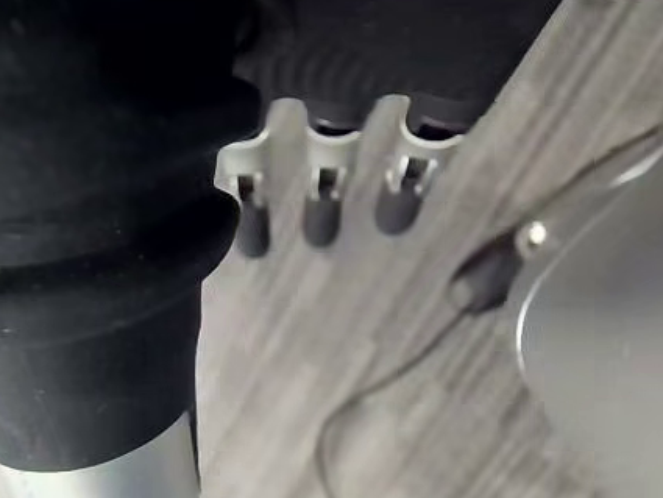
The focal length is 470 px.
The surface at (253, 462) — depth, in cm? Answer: Approximately 68.0 cm
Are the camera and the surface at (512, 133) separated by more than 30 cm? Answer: Yep
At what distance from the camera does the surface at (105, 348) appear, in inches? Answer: Approximately 2.1 in
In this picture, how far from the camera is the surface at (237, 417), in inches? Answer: Approximately 27.3 in
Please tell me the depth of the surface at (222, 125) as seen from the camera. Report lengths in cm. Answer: Approximately 6.5 cm
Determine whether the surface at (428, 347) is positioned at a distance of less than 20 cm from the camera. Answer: Nope
